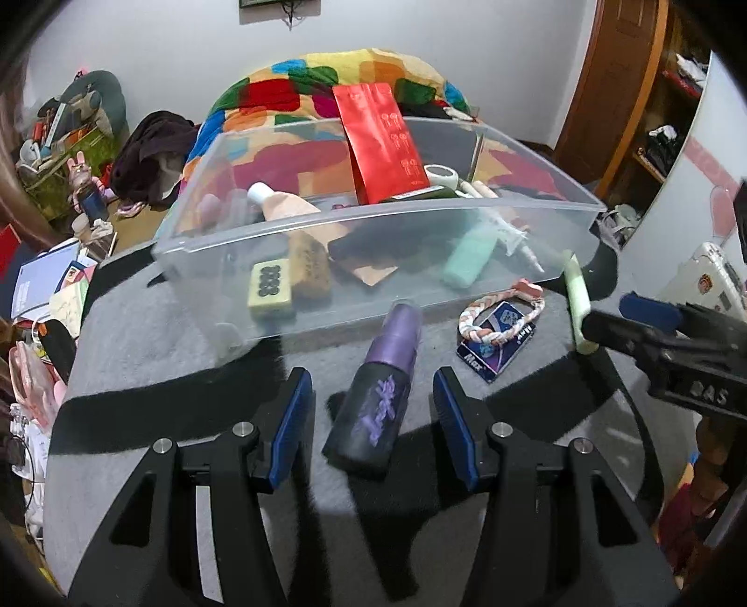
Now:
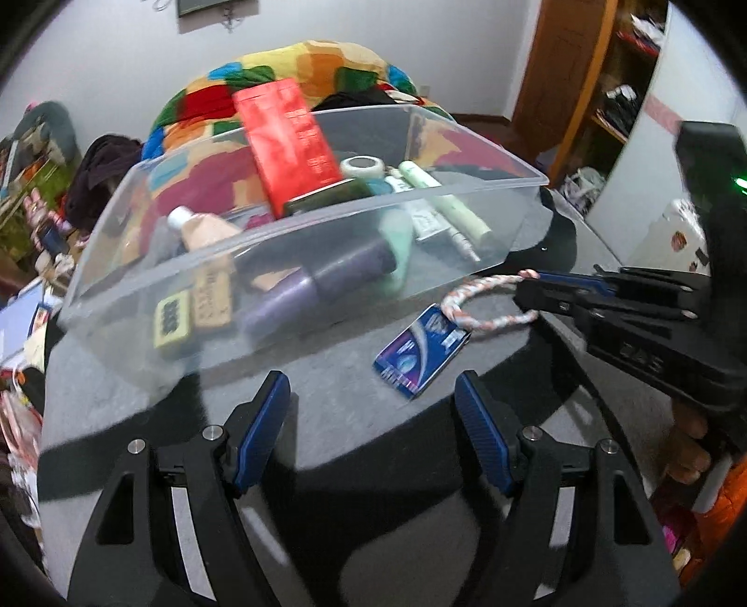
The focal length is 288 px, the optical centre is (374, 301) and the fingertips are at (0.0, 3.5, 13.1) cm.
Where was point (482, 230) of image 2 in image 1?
[544, 245]
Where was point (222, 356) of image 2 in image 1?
[308, 324]
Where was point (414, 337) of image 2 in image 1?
[493, 328]
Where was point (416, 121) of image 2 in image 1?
[480, 139]
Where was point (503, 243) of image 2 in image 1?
[561, 260]
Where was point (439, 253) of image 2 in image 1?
[506, 260]
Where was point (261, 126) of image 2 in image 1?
[357, 122]
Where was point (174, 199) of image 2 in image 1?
[252, 175]
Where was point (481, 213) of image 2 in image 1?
[546, 229]
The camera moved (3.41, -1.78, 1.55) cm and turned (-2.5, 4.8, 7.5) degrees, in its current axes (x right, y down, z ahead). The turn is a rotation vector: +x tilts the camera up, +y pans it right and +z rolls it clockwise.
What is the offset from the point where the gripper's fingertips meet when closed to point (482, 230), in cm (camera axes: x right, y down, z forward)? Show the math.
In image 1: (544, 245)
Lens distortion: too large to triangulate
Depth by eye: about 14.8 cm
Right of the camera: about 6.0 cm
Down from the camera: about -3.9 cm
From the fingertips = (right, down, depth) - fingertips = (6.0, -3.9, 14.8) - (0.0, 3.5, 13.1) = (6.0, -7.4, 1.7) cm
If I closed now, would that point be between the fingertips? no
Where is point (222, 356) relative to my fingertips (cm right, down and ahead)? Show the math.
In image 1: (308, 324)
Lens distortion: too large to triangulate
Depth by eye: about 13.1 cm
Right of the camera: about -7.8 cm
Down from the camera: about 2.8 cm
From the fingertips = (right, down, depth) - fingertips = (-7.8, 2.8, 13.1) - (0.0, 3.5, 13.1) = (-7.8, -0.7, 0.0) cm
If I closed now, would that point be between the fingertips? no
